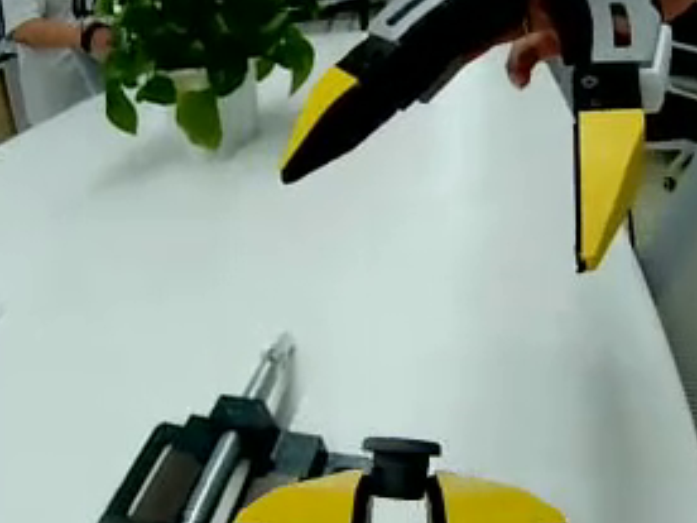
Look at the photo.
Quick one: depth of the spot at (x=170, y=69) (millimetres)? Roughly is fine. About 662 millimeters.
Find the depth of the spot at (x=3, y=127). Give it in millimetres. Roughly is fine. About 4041 millimeters.
How far into the scene is the spot at (x=508, y=382), counting from the camera (millimetres)? Roughly is fine. About 323 millimeters.
